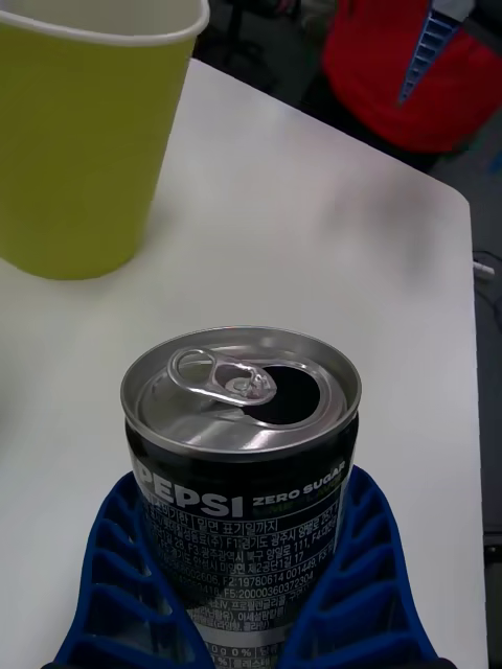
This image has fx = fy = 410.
<question>I want to know how far pixel (374, 246) is from pixel (400, 246).
a. 95 mm b. 49 mm</question>
<answer>b</answer>
<question>I want to know how far pixel (390, 400) is from pixel (288, 113).
a. 1110 mm b. 558 mm</question>
<answer>b</answer>
<question>I want to know how far pixel (203, 78) is from pixel (45, 625).
a. 460 mm b. 776 mm</question>
<answer>b</answer>
<question>Is pixel (45, 625) farther from the camera than pixel (400, 246)?
a. Yes b. No</question>
<answer>b</answer>
<question>Between pixel (288, 113) and pixel (374, 246), which is at greater depth?
a. pixel (288, 113) b. pixel (374, 246)</question>
<answer>a</answer>
